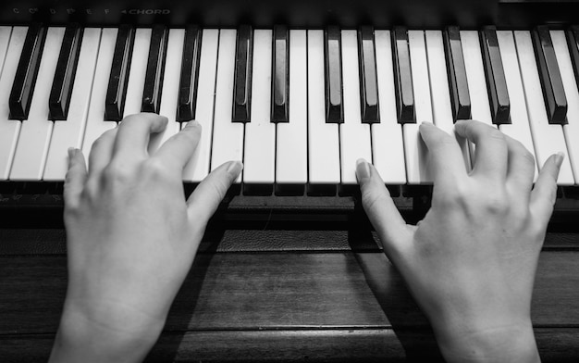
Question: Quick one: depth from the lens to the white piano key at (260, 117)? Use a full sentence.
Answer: By my estimate, the white piano key at (260, 117) is 55.8 centimetres from the camera.

